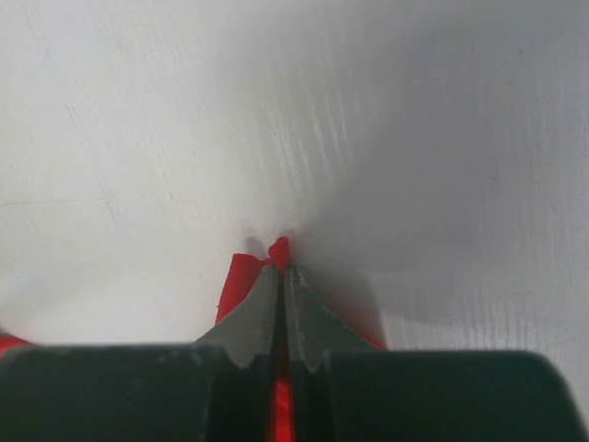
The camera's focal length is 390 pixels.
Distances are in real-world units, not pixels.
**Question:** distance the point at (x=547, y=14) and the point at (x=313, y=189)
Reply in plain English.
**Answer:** The distance separating the point at (x=547, y=14) and the point at (x=313, y=189) is roughly 74 millimeters.

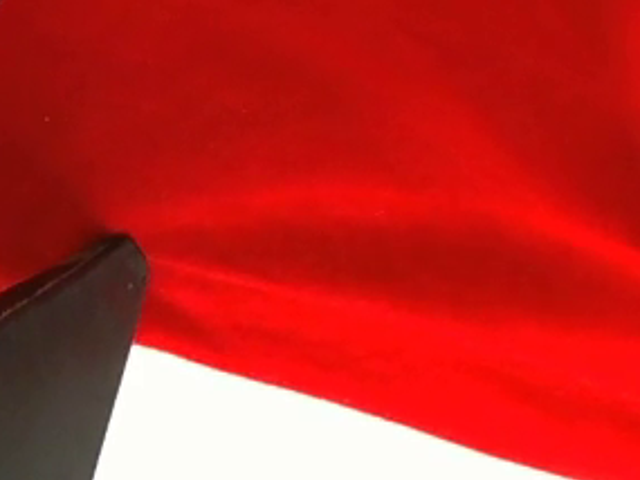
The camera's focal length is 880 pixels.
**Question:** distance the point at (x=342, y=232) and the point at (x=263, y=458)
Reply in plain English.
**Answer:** The distance separating the point at (x=342, y=232) and the point at (x=263, y=458) is roughly 69 millimeters.

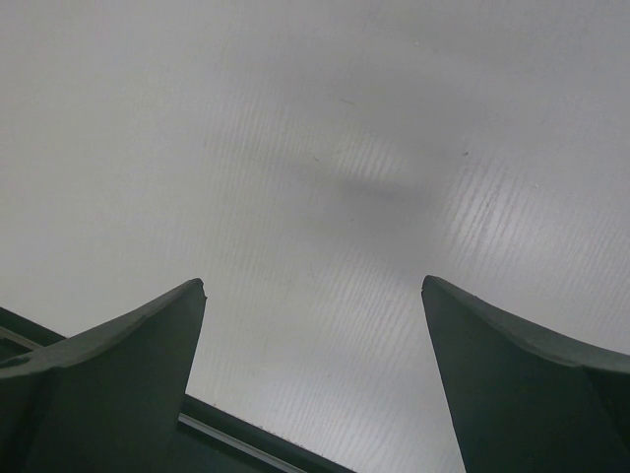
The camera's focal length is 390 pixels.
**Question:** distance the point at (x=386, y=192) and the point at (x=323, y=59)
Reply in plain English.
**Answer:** The distance separating the point at (x=386, y=192) and the point at (x=323, y=59) is roughly 98 millimeters.

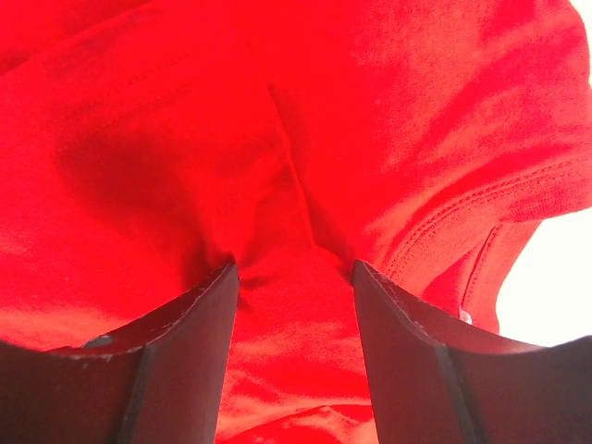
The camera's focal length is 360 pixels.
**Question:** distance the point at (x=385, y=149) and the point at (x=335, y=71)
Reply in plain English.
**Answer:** The distance separating the point at (x=385, y=149) and the point at (x=335, y=71) is roughly 30 millimeters.

